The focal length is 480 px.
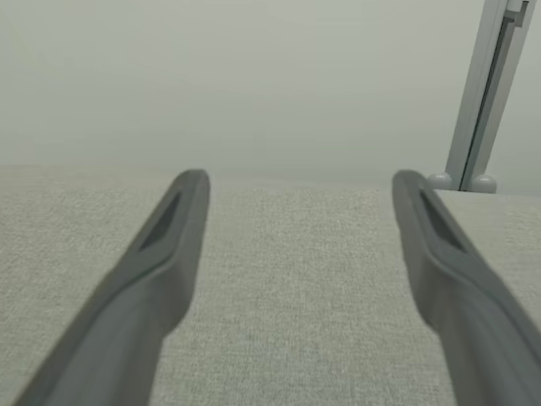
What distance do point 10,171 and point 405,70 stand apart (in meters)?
0.491

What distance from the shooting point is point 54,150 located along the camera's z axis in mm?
762

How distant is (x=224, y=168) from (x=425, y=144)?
0.309 metres

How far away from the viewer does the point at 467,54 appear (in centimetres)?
62.6

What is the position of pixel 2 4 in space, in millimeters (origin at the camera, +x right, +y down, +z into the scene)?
(-361, -267, 648)

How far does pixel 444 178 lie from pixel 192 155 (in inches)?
15.37

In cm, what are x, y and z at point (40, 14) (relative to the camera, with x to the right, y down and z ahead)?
(-31.1, -25.6, 65.1)

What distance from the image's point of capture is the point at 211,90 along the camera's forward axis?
688 mm

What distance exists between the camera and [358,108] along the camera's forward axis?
68.2 cm

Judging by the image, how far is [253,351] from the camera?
0.844ft

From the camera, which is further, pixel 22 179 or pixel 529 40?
pixel 529 40

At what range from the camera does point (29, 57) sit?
0.685m

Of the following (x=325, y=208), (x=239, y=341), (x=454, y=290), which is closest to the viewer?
(x=454, y=290)

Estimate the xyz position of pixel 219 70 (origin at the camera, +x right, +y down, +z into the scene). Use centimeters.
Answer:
(-7.2, -18.7, 67.1)

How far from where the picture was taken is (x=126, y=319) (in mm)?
72

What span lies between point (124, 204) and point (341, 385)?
225mm

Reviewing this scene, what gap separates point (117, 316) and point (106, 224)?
304 mm

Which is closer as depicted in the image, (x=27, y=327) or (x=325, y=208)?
(x=27, y=327)

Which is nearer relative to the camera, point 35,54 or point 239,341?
point 239,341

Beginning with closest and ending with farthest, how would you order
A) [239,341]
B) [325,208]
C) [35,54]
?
[239,341] < [325,208] < [35,54]

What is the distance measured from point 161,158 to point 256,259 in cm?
46.9

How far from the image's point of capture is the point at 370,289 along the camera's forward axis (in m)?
0.299

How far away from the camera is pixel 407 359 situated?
0.828 feet
